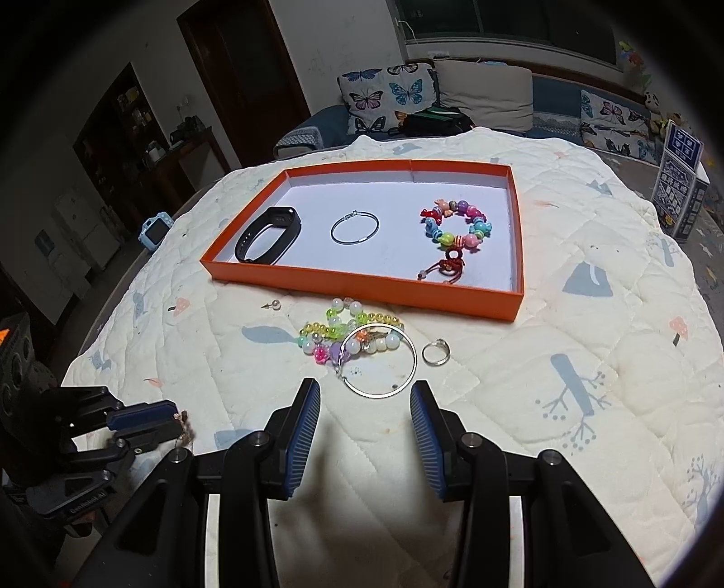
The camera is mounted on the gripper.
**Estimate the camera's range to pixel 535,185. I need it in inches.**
Looks like 10.0 inches.

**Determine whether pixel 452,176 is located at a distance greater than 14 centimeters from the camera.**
yes

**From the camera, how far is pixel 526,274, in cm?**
Around 18.9 centimeters.

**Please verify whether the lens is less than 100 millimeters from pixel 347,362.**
no

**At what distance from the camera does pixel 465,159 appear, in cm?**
It's 31.8 centimeters away.

